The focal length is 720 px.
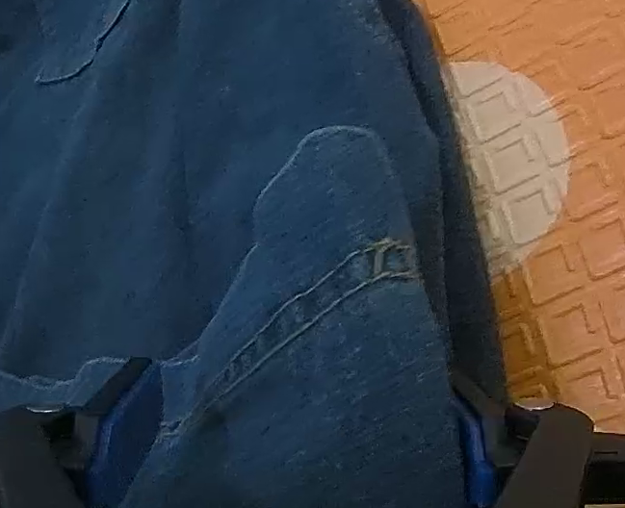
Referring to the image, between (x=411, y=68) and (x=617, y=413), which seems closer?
(x=617, y=413)

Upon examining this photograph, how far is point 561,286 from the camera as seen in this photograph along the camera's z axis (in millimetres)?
169

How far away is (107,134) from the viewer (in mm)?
260

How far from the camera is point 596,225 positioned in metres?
0.167

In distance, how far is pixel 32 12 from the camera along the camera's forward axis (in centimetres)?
34.4

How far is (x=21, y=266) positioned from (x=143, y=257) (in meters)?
0.076

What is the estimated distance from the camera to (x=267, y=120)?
0.670 feet

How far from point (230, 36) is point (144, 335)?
100 mm

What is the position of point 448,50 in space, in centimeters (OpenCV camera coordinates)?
(4.0, -6.0, 20.5)

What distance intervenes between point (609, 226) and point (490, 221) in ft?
0.105

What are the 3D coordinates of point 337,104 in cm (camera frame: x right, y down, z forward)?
(0.7, -3.9, 18.7)

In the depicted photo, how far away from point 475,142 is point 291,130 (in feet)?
0.167

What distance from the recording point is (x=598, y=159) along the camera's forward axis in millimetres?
171

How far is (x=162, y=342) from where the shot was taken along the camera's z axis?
219 mm

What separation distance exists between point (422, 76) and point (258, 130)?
0.162ft

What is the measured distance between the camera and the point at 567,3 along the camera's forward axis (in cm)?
18.7

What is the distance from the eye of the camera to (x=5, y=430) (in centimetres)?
8.2

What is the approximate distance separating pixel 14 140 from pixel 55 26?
0.060 m

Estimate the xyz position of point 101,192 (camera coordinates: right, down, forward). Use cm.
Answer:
(-7.7, -2.2, 25.5)
